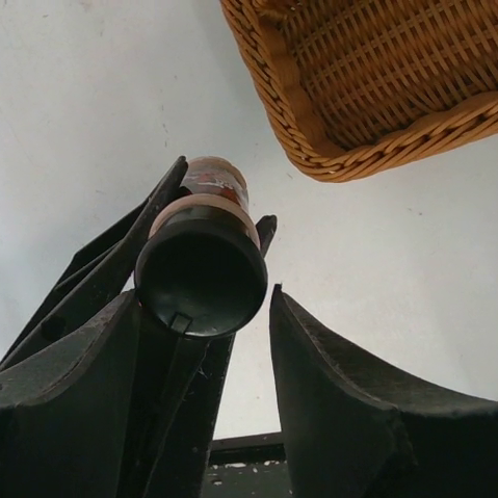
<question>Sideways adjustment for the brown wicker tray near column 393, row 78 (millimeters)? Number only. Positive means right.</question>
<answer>+124</answer>
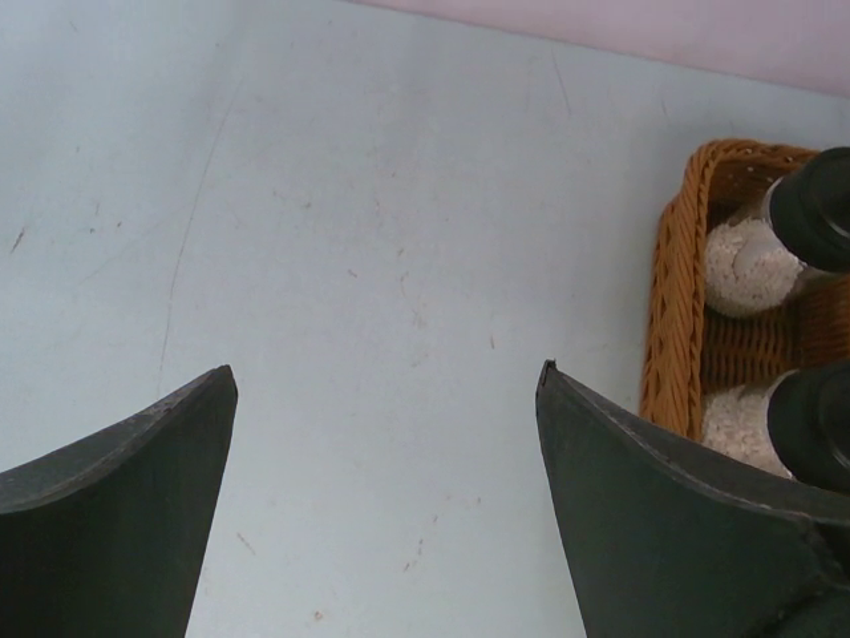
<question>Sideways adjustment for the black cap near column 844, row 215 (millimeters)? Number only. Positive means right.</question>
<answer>+231</answer>
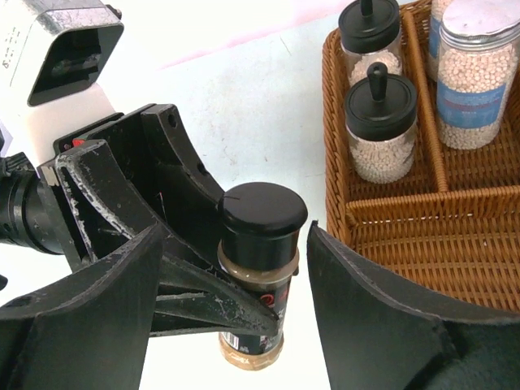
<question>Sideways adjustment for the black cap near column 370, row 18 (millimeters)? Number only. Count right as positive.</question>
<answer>+141</answer>
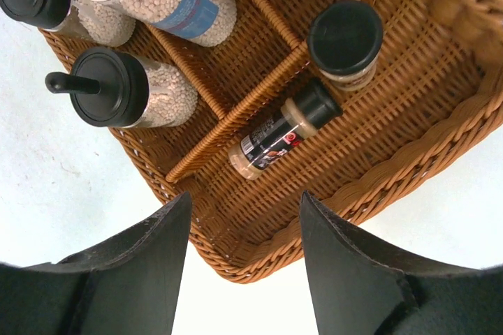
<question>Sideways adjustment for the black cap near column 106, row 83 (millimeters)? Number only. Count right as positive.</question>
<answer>-106</answer>
